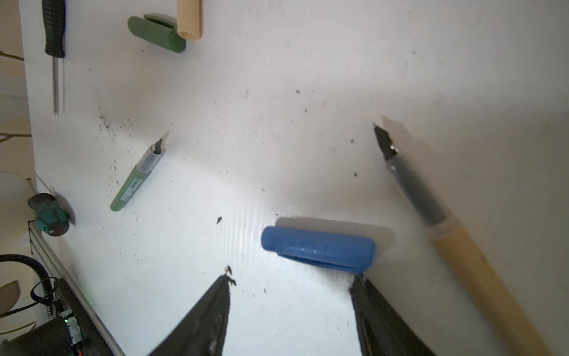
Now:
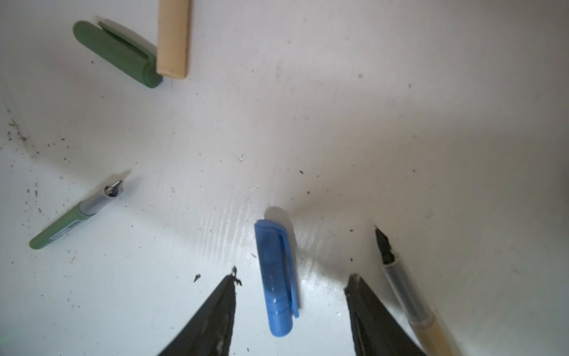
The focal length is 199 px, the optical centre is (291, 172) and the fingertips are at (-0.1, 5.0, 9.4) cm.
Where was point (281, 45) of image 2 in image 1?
out of view
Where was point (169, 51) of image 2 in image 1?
[186, 12]
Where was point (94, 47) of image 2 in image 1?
[140, 32]
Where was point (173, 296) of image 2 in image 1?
[202, 240]
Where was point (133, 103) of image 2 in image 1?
[168, 74]
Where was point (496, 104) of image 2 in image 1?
out of view
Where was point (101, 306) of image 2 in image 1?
[155, 257]
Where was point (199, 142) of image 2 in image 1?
[214, 91]
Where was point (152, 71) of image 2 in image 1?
[175, 36]
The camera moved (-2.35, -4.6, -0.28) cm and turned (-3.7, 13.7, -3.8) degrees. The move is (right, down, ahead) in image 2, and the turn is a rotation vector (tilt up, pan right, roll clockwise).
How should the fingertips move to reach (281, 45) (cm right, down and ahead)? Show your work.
In image 1: out of view, so can't triangulate
Estimated depth ≈ 9.5 cm
Right of the camera ≈ -0.5 cm
Down from the camera ≈ -5.7 cm
Offset = (right, down, depth) − fingertips = (-0.5, -5.7, 9.5) − (-0.1, 5.0, 9.4) = (-0.4, -10.7, 0.1) cm
Between the fingers? no
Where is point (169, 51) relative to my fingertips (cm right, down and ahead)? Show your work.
In image 1: (186, 12)
Lens distortion: small
Corrected for the turn = (186, 12) rotated by (3.7, -13.7, 3.8) degrees = (120, -53)
Shift in y = -53 − 51 = -104 px
Pixels from centre = -53 − 172 = -225 px
Depth = (focal length × move down − pixels from centre × move ahead) ÷ shift = (199 × (-4.6) − (-225) × (-0.28)) ÷ (-104) = (-915.4 − 63) ÷ (-104) = -978.4 ÷ (-104) = 9.4 cm
Right of the camera ≈ -5.8 cm
Down from the camera ≈ -5.3 cm
Offset = (right, down, depth) − fingertips = (-5.8, -5.3, 9.4) − (-0.1, 5.0, 9.4) = (-5.7, -10.3, 0.0) cm
Between the fingers? no
